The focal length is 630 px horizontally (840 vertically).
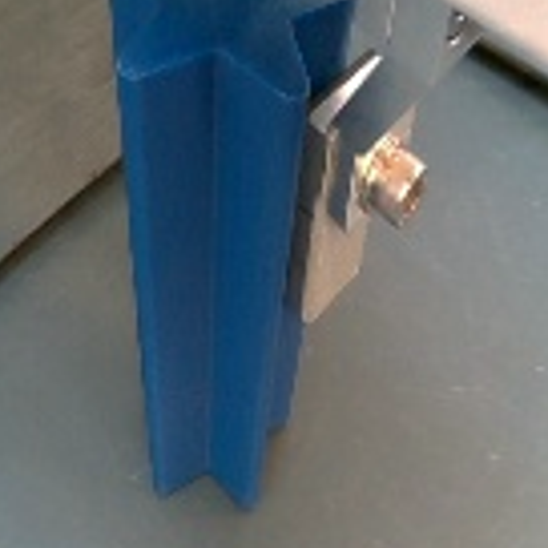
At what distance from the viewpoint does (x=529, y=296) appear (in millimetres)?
221

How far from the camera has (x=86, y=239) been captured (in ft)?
0.70

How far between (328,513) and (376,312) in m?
0.06

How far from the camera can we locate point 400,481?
0.18 meters

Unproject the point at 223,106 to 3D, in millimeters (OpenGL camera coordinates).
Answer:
(-9, 22, -115)

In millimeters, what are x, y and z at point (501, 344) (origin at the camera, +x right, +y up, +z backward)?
(73, -17, -209)

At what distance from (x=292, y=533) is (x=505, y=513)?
0.199 ft

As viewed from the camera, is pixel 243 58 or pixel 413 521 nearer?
pixel 243 58

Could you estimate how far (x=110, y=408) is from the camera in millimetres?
181

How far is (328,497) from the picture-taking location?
0.17m

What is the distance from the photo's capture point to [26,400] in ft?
0.59

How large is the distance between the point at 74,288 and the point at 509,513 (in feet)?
0.46

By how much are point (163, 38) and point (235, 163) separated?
0.069 feet

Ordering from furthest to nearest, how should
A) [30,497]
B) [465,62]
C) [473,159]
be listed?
[465,62]
[473,159]
[30,497]

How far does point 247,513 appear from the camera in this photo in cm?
16.9

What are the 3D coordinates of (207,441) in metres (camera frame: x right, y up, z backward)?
(-0.018, -0.033, -0.165)

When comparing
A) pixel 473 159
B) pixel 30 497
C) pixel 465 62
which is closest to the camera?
pixel 30 497

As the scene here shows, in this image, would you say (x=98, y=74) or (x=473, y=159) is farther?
(x=473, y=159)

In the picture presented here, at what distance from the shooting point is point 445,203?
0.789 ft

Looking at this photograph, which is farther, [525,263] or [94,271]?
[525,263]

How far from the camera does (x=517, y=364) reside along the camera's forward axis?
20.5cm

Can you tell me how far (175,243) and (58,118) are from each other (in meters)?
0.10

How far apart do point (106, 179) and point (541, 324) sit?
0.507 ft
